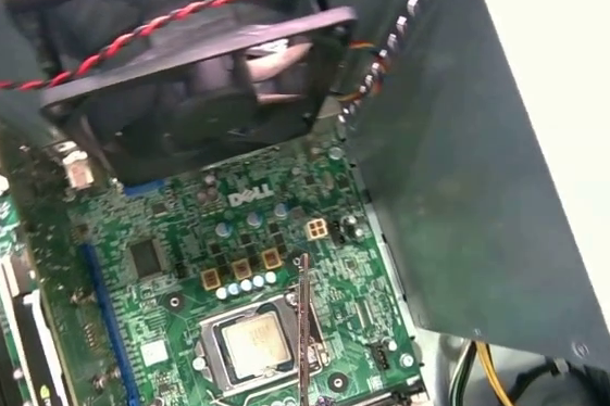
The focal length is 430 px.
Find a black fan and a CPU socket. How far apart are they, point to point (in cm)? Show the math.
Black fan: pixel (232, 81), depth ≈ 14.5 cm
CPU socket: pixel (247, 345), depth ≈ 24.2 cm
Gap in the image plane ≈ 10.9 cm
Depth gap = 24.2 - 14.5 = 9.7 cm
Straight-line distance = √(gap in the image plane² + depth gap²) = √(10.9² + 9.7²) = 14.6 cm
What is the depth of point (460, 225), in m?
0.178
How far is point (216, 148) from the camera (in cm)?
20.1
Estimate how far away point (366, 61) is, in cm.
20.4
